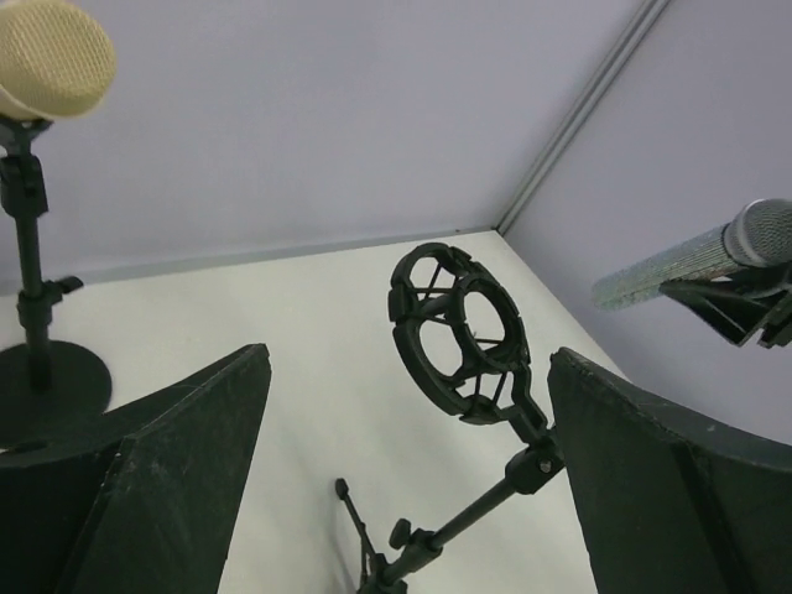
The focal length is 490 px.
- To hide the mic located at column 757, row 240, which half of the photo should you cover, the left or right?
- Right
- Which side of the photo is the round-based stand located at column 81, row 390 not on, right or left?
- Right
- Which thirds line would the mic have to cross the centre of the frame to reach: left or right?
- Left
